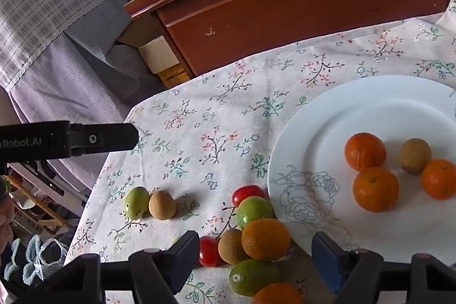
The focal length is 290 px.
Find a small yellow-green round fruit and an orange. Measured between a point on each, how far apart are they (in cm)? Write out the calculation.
Small yellow-green round fruit: at (162, 206), depth ~ 27.1 cm
Orange: at (375, 186), depth ~ 18.4 cm
Difference across the image ~ 17.4 cm
Depth difference = 27.1 - 18.4 = 8.7 cm
Total distance = sqrt(difference across the image**2 + depth difference**2) = sqrt(17.4**2 + 8.7**2) = 19.5 cm
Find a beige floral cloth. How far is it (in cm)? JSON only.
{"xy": [210, 133], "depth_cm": 34.8}
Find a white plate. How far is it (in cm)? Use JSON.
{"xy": [311, 177], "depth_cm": 24.2}
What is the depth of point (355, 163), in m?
0.212
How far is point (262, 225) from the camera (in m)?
0.192
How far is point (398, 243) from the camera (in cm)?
17.4
